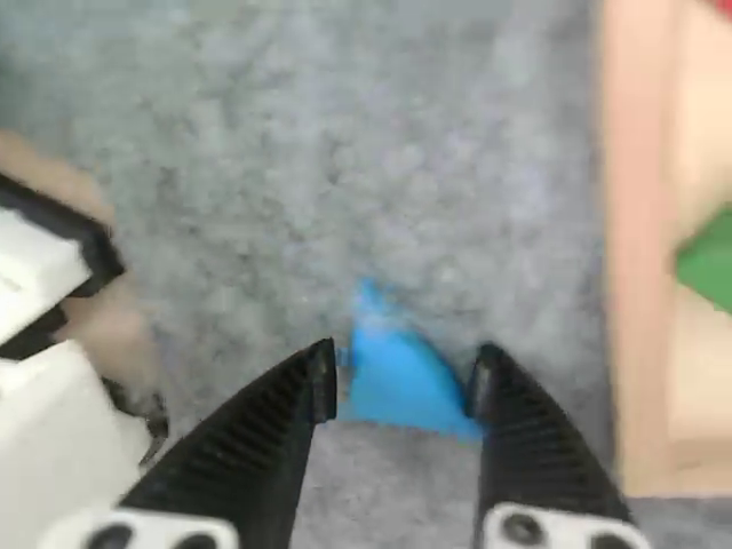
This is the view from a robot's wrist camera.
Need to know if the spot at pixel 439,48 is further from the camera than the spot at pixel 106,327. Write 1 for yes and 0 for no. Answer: 0
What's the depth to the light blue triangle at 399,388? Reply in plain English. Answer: Roughly 0.12 metres.
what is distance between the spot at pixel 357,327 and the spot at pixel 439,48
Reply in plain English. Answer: About 0.06 metres apart.
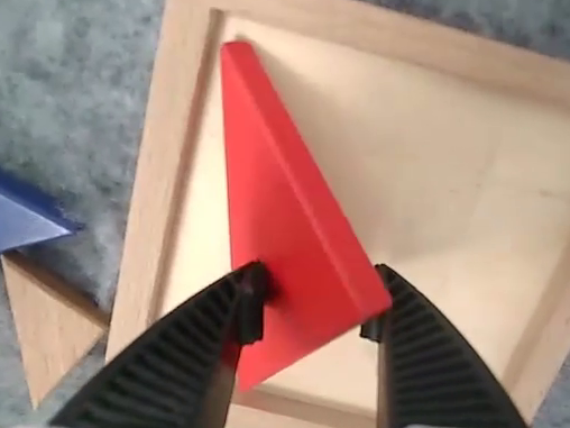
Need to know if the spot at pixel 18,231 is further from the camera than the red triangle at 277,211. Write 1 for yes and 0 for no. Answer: 1
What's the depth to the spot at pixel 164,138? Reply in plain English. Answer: Roughly 0.12 metres.
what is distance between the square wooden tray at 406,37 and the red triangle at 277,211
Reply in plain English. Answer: About 0.05 metres apart.
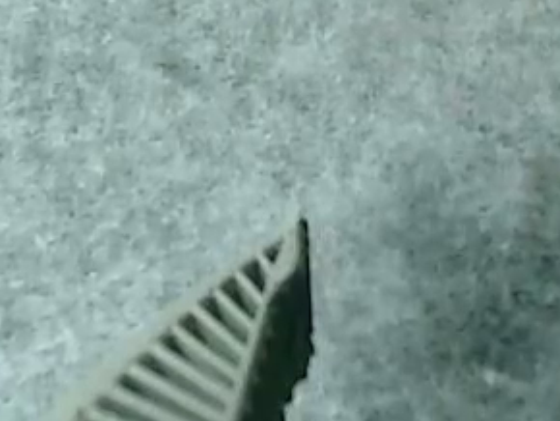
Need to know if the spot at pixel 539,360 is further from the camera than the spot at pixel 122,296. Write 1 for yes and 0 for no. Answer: 0
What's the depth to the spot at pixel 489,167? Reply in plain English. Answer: Roughly 0.15 metres.
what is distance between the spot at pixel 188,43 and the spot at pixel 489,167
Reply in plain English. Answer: About 0.06 metres apart.
